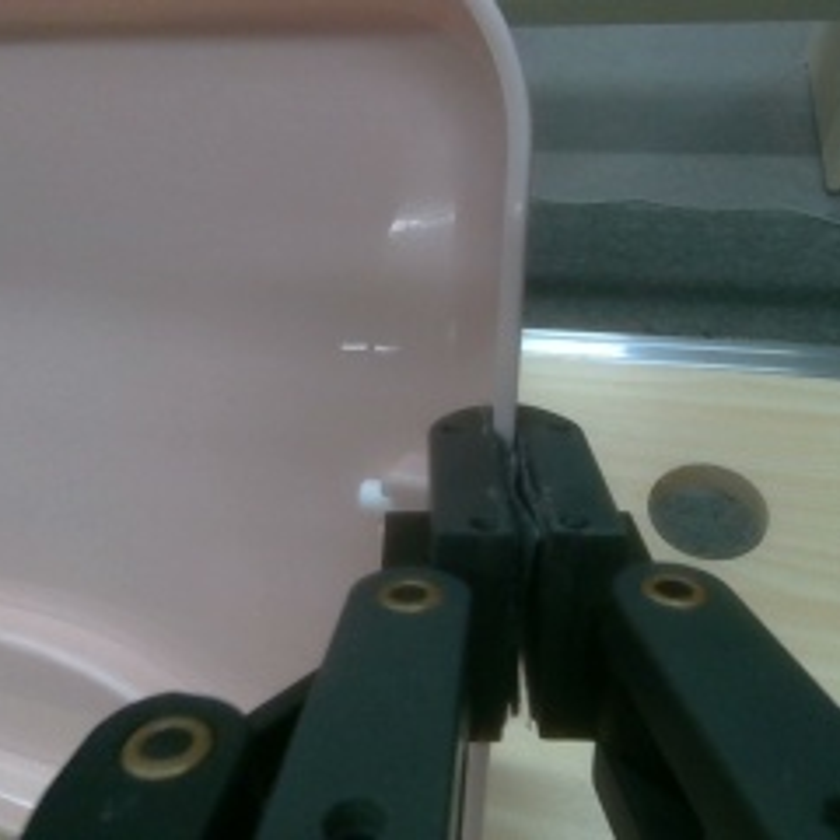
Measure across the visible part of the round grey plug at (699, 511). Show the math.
Actual span ≈ 5.0 cm
Edge pixels: (649, 511), (768, 511)
Span in pixels = 768 − 649 = 119 px
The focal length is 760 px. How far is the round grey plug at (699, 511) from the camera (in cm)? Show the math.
Depth = focal length × actual span / span in pixels = 760 × 5.0 / 119 = 31.9 cm
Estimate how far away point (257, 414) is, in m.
0.167
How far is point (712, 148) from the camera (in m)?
1.613
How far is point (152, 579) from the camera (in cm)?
17.6
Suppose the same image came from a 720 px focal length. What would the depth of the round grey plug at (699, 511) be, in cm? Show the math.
Depth = focal length × actual span / span in pixels = 720 × 5.0 / 119 = 30.3 cm
